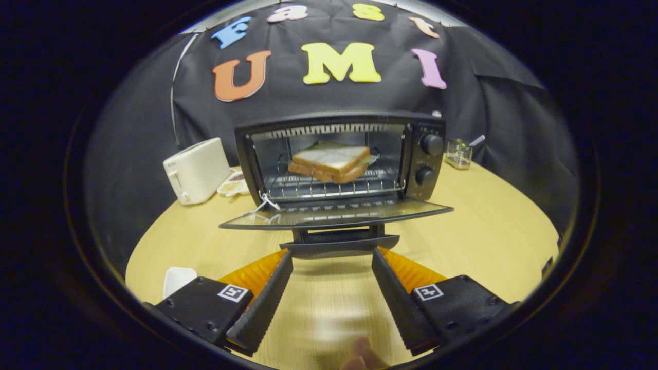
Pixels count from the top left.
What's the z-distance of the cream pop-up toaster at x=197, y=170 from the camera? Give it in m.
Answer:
0.321 m
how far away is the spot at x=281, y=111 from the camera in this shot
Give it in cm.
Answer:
61.4 cm
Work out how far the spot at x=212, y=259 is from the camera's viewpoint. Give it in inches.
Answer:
7.5 in
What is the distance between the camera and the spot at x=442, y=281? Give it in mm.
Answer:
67 mm
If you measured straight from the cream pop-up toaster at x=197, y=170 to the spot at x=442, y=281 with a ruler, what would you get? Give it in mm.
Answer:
495 mm
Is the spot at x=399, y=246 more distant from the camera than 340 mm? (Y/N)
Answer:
N
